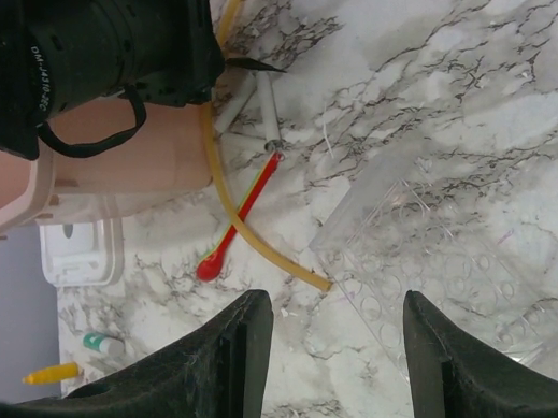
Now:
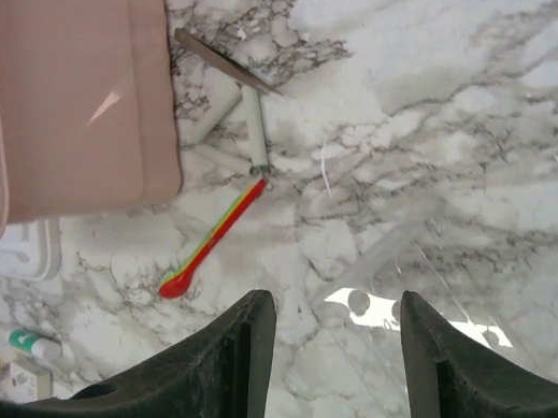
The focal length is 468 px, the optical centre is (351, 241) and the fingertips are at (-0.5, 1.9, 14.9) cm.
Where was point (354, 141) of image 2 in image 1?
[348, 102]
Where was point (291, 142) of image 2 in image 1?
[299, 115]
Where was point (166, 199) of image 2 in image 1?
[201, 190]
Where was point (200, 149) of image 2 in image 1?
[226, 139]
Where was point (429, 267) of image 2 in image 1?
[420, 203]
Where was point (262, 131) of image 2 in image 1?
[273, 111]
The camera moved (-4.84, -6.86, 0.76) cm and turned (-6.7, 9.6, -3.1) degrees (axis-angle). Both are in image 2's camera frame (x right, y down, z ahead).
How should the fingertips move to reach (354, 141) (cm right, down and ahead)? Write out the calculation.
In image 1: (348, 102)
Lens distortion: small
Without the rotation = (348, 102) rotated by (6.7, -9.6, 3.1) degrees = (276, 35)
Disparity in y = 35 - 141 = -106 px
Pixels from centre = 35 - 241 = -206 px
Depth = (focal length * move down - pixels from centre * move ahead) / disparity = (468 * (-6.86) - (-206) * 0.76) / (-106) = (-3210.48 - (-156.56)) / (-106) = -3053.92 / (-106) = 28.8 cm
Right of the camera = (x - centre x) * depth / focal length = (354 - 351) * 28.8 / 468 = 0.2 cm
Down from the camera = (y - centre y) * depth / focal length = (141 - 241) * 28.8 / 468 = -6.2 cm
From the fingertips = (right, down, depth) - fingertips = (0.2, -6.2, 28.8) - (-0.5, 1.9, 14.9) = (0.7, -8.1, 13.9) cm
Between the fingers? no
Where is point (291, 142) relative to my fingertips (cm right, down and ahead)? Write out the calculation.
In image 1: (299, 115)
Lens distortion: small
Without the rotation = (299, 115) rotated by (6.7, -9.6, 3.1) degrees = (222, 44)
Disparity in y = 44 - 142 = -98 px
Pixels from centre = 44 - 241 = -197 px
Depth = (focal length * move down - pixels from centre * move ahead) / disparity = (468 * (-6.86) - (-197) * 0.76) / (-98) = (-3210.48 - (-149.72)) / (-98) = -3060.76 / (-98) = 31.2 cm
Right of the camera = (x - centre x) * depth / focal length = (291 - 351) * 31.2 / 468 = -4.0 cm
Down from the camera = (y - centre y) * depth / focal length = (142 - 241) * 31.2 / 468 = -6.6 cm
From the fingertips = (right, down, depth) - fingertips = (-4.0, -6.6, 31.2) - (-0.5, 1.9, 14.9) = (-3.5, -8.5, 16.3) cm
Between the fingers? no
